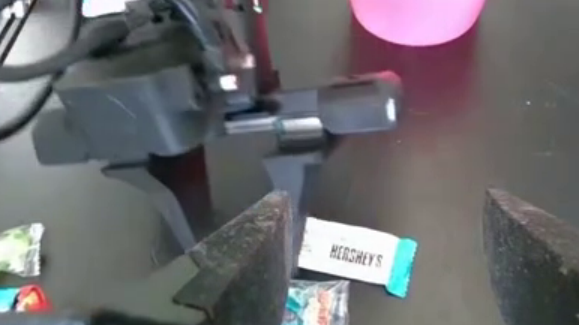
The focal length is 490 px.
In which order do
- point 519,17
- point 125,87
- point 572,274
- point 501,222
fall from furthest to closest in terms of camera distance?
point 519,17 > point 125,87 > point 501,222 > point 572,274

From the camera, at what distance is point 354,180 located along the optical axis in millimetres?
325

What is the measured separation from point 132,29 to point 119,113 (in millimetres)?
52

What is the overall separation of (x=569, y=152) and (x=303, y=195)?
0.197m

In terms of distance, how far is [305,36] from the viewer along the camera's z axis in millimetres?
410

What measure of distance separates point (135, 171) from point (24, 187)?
6.46 inches

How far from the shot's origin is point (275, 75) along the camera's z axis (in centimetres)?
24.6

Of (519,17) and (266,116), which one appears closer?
(266,116)

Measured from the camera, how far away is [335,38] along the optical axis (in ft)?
1.327

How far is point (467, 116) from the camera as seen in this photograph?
34.1cm

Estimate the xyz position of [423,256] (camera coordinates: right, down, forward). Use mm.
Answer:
(81, 57, 289)

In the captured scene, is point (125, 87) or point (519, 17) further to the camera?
point (519, 17)

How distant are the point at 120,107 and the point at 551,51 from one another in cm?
33.2

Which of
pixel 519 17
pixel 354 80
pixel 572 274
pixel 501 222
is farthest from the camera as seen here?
pixel 519 17

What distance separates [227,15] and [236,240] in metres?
0.152

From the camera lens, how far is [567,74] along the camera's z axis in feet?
1.151

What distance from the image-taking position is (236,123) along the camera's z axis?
22.5cm

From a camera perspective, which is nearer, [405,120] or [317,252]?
[317,252]

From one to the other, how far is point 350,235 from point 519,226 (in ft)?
0.694

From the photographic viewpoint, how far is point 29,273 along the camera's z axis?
317 mm

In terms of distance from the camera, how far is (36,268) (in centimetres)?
31.8

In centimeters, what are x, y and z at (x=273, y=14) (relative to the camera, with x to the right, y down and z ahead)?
(-1.3, -13.3, 43.2)

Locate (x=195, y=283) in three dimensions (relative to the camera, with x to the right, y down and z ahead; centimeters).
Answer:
(-1.2, 1.6, 6.8)
